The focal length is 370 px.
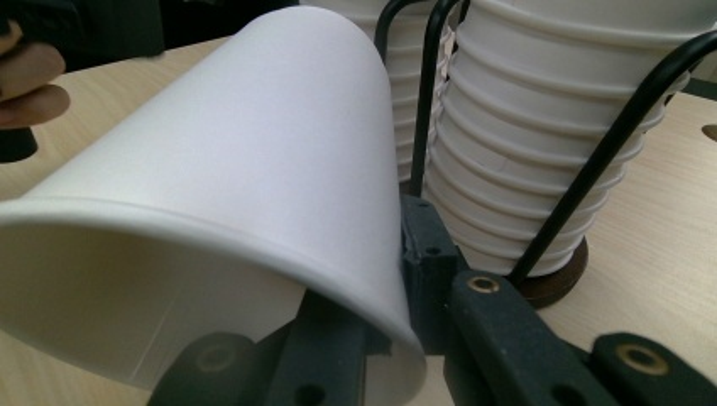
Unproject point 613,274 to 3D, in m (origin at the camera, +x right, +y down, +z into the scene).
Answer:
(0.146, 0.040, 0.207)

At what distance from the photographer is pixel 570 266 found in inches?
7.62

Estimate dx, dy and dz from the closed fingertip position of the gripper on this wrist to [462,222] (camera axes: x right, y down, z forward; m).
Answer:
(0.041, 0.001, 0.063)

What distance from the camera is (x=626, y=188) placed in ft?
0.88

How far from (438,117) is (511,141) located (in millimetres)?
44

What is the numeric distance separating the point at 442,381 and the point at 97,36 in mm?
180

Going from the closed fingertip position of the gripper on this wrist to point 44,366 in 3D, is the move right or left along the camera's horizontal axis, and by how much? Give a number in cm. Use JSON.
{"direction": "left", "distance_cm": 14.6}

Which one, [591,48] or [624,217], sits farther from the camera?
[624,217]

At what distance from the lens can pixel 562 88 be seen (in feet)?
0.40

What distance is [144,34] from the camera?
11.5 cm

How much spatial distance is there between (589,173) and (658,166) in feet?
0.75

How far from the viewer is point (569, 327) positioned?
181 mm

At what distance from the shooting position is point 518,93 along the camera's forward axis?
133 millimetres

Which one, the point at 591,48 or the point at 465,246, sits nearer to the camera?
the point at 591,48

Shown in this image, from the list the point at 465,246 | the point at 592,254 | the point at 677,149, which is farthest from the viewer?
the point at 677,149

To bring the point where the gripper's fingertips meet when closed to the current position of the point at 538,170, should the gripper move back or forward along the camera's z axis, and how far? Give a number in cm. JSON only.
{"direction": "forward", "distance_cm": 3.1}

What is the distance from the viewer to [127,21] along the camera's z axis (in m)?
0.11

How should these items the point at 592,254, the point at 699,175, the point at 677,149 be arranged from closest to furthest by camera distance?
1. the point at 592,254
2. the point at 699,175
3. the point at 677,149

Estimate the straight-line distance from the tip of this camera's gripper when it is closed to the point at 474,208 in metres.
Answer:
0.07

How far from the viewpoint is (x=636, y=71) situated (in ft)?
0.38

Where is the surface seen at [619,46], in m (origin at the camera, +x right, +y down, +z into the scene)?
(0.081, -0.048, 0.112)

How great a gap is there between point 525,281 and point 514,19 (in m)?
0.12

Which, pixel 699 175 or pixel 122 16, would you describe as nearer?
pixel 122 16

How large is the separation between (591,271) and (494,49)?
0.15 meters

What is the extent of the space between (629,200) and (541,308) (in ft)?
0.44

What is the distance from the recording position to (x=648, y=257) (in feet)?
0.71

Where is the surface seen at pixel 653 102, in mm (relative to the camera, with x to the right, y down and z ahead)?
(92, -31, 112)
